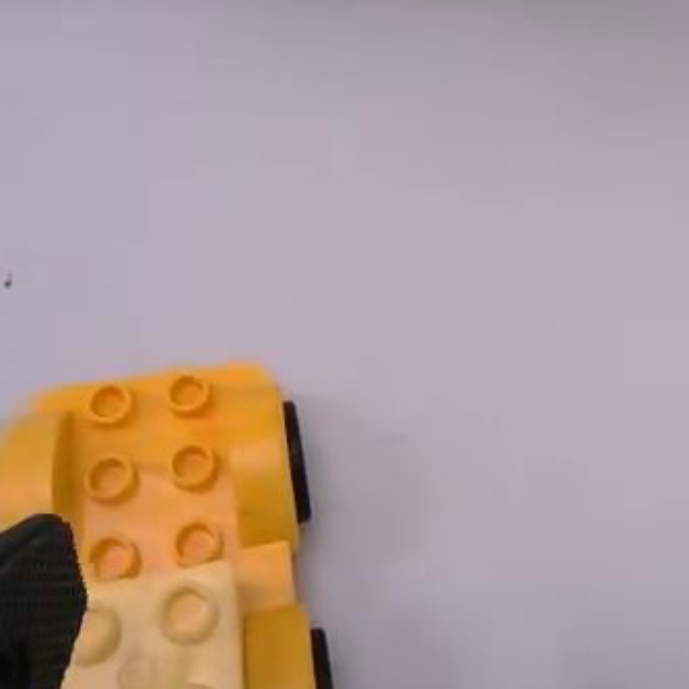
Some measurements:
**Question:** Horizontally speaking, is the paler yellow block seen at <166, 663> right of the tool tip?
**Answer:** No.

**Question:** The paler yellow block seen at <166, 663>: how far above or below the gripper axis, as the wrist camera sees it? Roughly is fine. Say it as you would aloud.
**Answer:** Five centimetres down.

